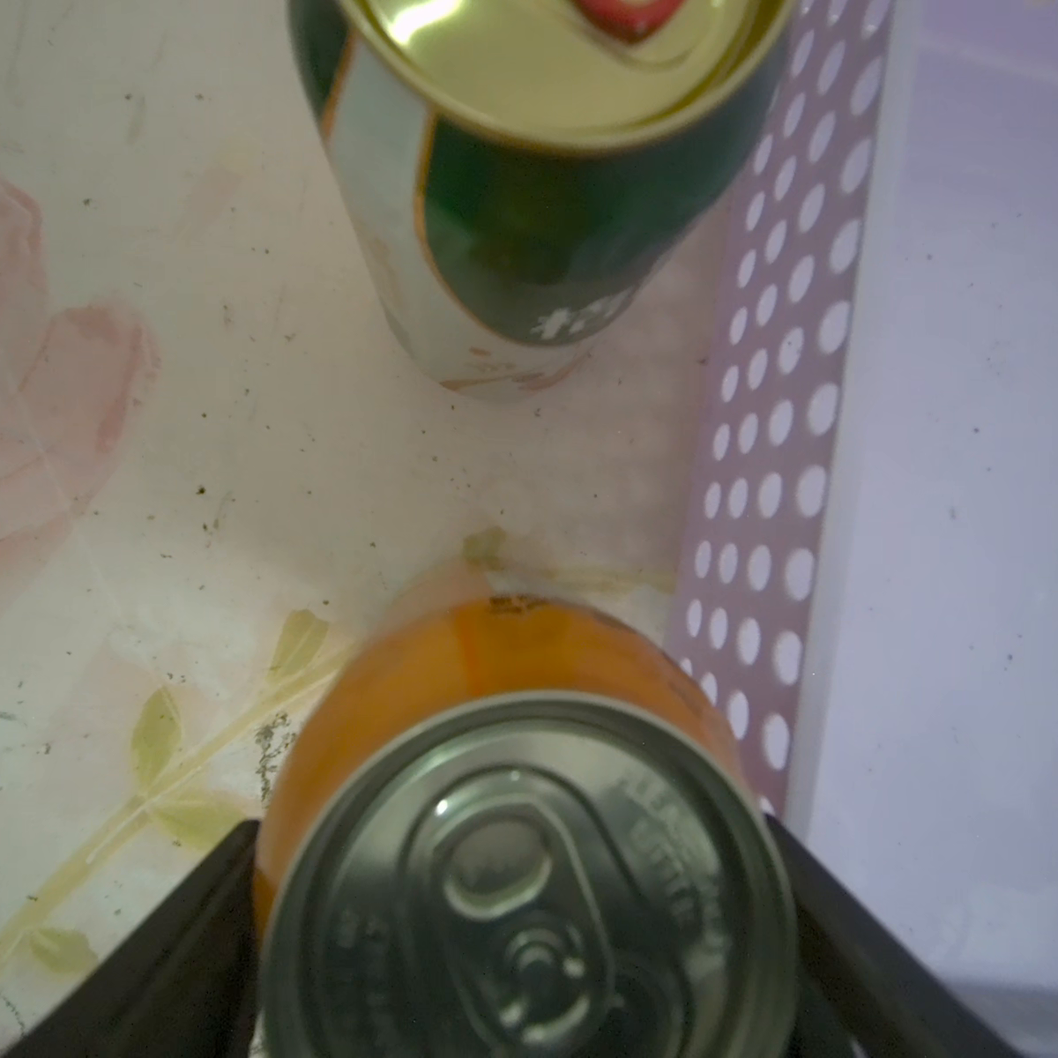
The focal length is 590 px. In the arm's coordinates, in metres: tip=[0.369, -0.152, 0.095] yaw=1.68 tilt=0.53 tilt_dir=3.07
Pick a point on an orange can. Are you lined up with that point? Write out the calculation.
Orange can: pixel (521, 852)
Where the gripper would land: (505, 851)
Gap right in the image ≈ -0.001 m
Gap up in the image ≈ 0.014 m
Image right, in the arm's axes = (cos(yaw), sin(yaw)) = (cos(1.68), sin(1.68)) = (-0.109, 0.994)
Image up, in the arm's axes = (-sin(yaw), cos(yaw)) = (-0.994, -0.109)
Move = gap right × image right + gap up × image up = -0.001 × (-0.109, 0.994) + 0.014 × (-0.994, -0.109) = (-0.014, -0.003) m
Goal = tip + move = (0.369, -0.152) + (-0.014, -0.003) = (0.355, -0.155) m
Length of the move = √((-0.014)² + (-0.003)²) = 0.014 m
Lined up (within 0.02 m)? 0.014 < 0.02, so yes
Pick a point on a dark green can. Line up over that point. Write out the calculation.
Dark green can: pixel (521, 211)
Where the gripper would land: (505, 851)
Gap right in the image ≈ 0.000 m
Gap up in the image ≈ 0.081 m
Image right, in the arm's axes = (cos(yaw), sin(yaw)) = (cos(1.68), sin(1.68)) = (-0.109, 0.994)
Image up, in the arm's axes = (-sin(yaw), cos(yaw)) = (-0.994, -0.109)
Move = gap right × image right + gap up × image up = 0.000 × (-0.109, 0.994) + 0.081 × (-0.994, -0.109) = (-0.081, -0.009) m
Goal = tip + move = (0.369, -0.152) + (-0.081, -0.009) = (0.288, -0.161) m
Length of the move = √((-0.081)² + (-0.009)²) = 0.081 m
Already lined up (within 0.02 m)? 0.081 ≥ 0.02, so no
